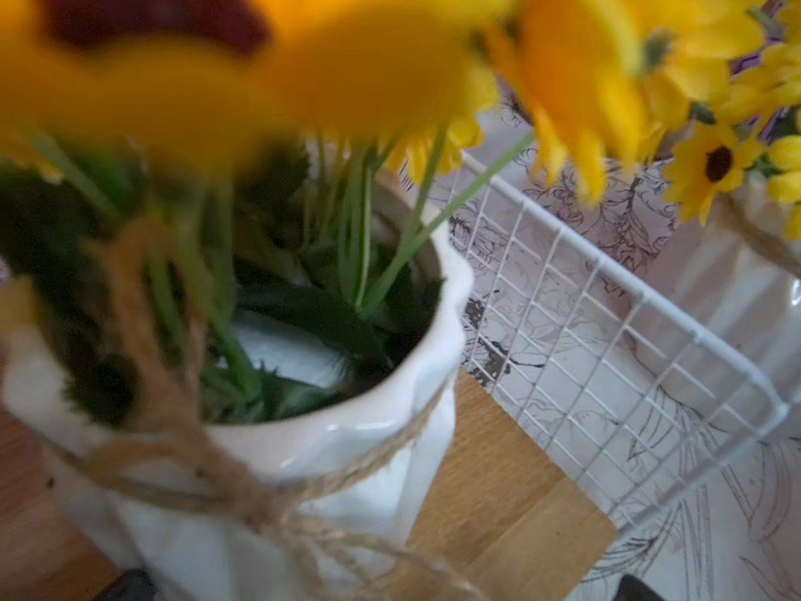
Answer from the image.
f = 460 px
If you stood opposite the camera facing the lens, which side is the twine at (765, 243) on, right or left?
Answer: left
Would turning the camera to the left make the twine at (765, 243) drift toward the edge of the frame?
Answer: yes
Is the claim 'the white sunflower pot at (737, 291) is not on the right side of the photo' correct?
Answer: no
